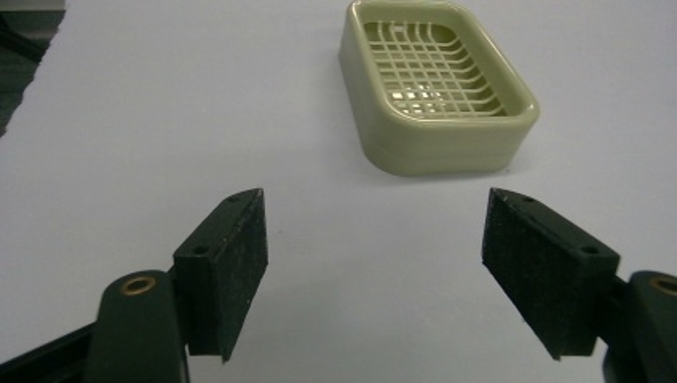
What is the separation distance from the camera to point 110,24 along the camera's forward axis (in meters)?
0.234

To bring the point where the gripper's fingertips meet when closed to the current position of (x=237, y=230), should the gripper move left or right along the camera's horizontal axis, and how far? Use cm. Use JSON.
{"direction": "left", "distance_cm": 3.3}

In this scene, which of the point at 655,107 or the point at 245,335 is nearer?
the point at 245,335

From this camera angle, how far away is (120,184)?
15.9cm

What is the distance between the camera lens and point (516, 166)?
0.191m

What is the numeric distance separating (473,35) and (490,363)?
186 millimetres

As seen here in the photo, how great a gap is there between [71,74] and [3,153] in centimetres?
6.3

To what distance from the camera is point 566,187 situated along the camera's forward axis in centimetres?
18.5

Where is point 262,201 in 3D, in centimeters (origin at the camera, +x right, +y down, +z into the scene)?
(-2.2, 0.3, 9.9)

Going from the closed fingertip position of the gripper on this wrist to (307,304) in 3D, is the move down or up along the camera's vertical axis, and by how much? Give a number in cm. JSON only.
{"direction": "down", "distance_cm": 3.6}

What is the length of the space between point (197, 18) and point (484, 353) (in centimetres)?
27.2

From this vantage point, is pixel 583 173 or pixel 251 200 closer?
pixel 251 200

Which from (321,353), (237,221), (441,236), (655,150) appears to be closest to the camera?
(237,221)

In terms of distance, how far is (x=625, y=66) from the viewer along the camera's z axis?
0.268 m

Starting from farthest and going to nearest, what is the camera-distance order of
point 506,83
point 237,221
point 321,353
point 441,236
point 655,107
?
point 655,107, point 506,83, point 441,236, point 321,353, point 237,221

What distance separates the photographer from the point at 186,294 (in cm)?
6.8

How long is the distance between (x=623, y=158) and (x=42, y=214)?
302 mm

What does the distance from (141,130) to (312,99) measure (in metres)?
0.094

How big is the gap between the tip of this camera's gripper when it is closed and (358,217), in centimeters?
4.8

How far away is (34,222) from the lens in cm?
14.4

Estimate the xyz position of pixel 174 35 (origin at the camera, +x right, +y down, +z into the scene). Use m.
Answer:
(-0.111, -0.106, 0.234)

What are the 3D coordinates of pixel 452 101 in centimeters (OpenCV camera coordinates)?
(6.4, -5.1, 19.4)

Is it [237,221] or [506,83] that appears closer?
[237,221]

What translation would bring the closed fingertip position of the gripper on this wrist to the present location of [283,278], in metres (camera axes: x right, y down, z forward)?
(-0.032, 0.028, 0.027)

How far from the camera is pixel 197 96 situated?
0.200m

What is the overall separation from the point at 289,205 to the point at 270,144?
0.040 m

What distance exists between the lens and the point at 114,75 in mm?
204
